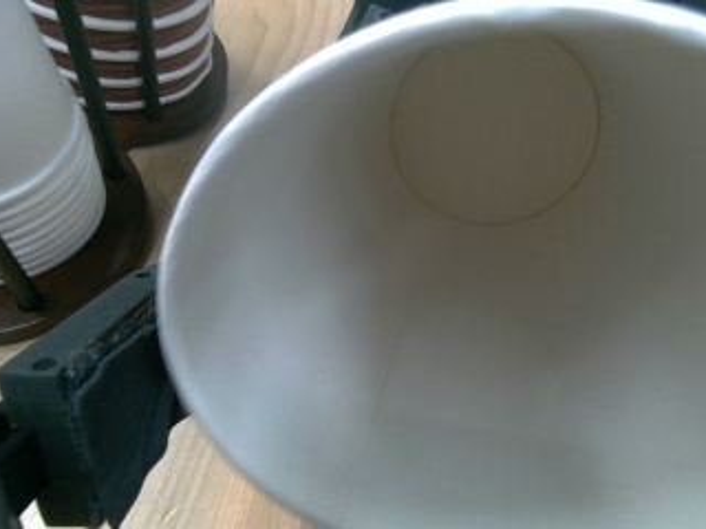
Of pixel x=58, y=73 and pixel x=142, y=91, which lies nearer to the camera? pixel x=58, y=73
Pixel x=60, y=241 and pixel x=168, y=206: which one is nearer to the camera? pixel x=60, y=241
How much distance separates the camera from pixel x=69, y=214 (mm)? roughly 180 millimetres
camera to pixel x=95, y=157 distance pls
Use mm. roughly 196 millimetres
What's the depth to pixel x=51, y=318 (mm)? roughly 184 millimetres
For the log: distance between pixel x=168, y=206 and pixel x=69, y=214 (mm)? roughly 52 millimetres
